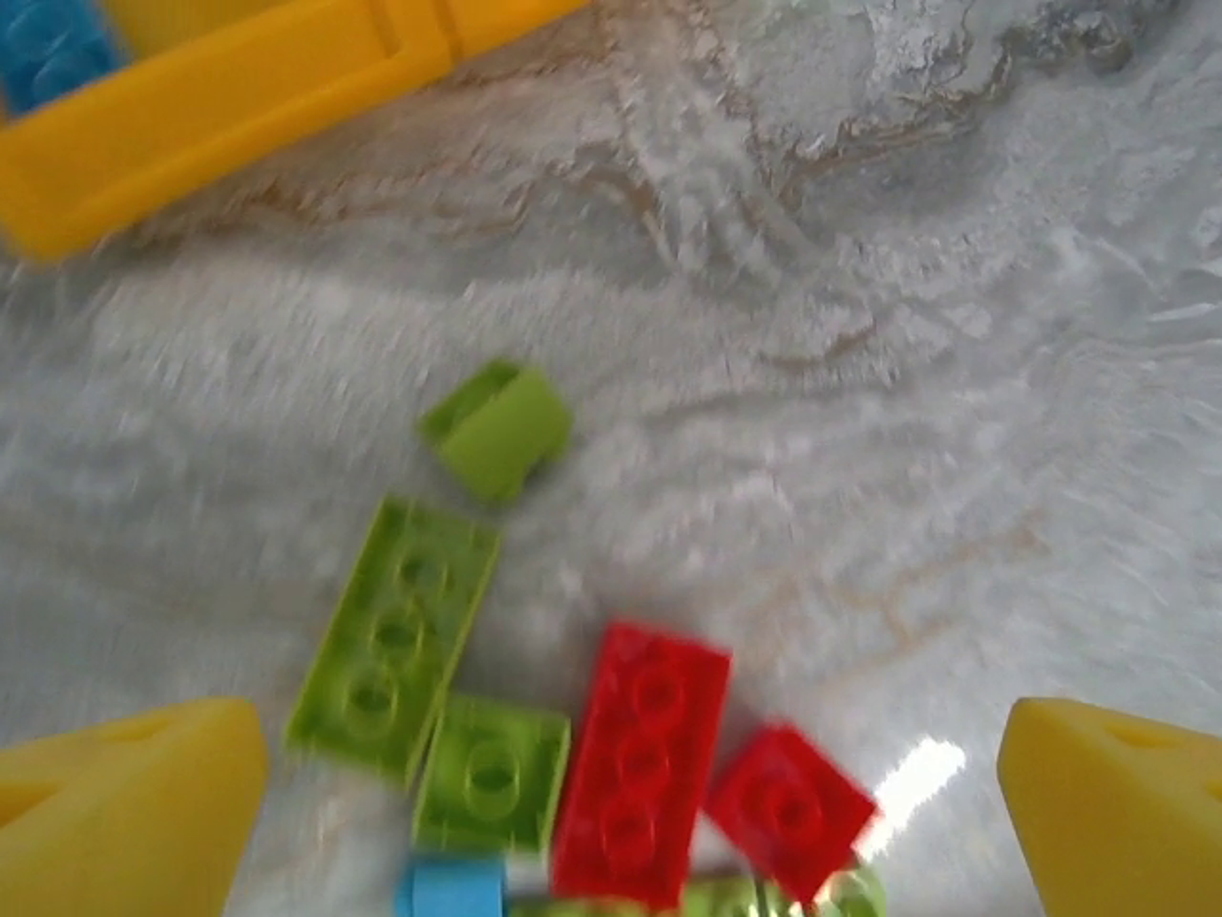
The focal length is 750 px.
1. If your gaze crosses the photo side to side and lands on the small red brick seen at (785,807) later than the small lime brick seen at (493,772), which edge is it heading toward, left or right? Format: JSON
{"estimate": "right"}
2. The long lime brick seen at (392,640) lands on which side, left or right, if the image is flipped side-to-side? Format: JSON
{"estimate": "right"}
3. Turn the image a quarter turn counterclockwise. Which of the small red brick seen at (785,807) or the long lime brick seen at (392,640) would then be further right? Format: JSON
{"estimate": "the small red brick"}
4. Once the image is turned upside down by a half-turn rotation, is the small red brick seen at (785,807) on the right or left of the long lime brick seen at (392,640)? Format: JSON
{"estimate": "left"}
